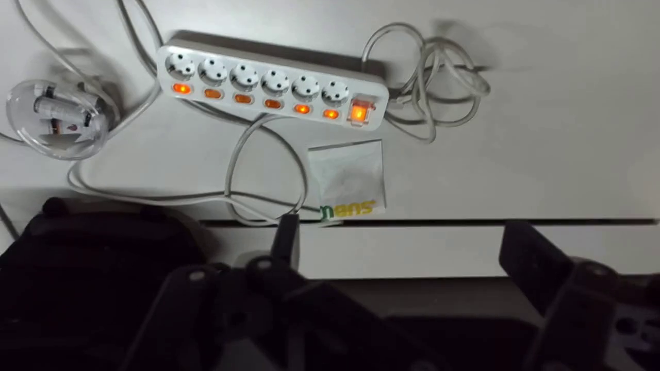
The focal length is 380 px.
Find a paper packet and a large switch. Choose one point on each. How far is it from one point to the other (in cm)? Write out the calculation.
Paper packet: at (347, 178), depth: about 66.4 cm
Large switch: at (359, 113), depth: about 54.2 cm
Offset in the image plane: about 9.2 cm
Depth offset = 66.4 - 54.2 = 12.2 cm
Straight-line distance = sqrt(offset in the image plane^2 + depth offset^2) = sqrt(9.2^2 + 12.2^2) = 15.3 cm
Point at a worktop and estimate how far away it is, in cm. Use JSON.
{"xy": [541, 154], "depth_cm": 66.8}
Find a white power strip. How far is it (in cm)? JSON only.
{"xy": [259, 84], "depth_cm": 51.8}
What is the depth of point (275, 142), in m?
0.620
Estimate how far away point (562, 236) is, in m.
0.794
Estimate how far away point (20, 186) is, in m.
0.639
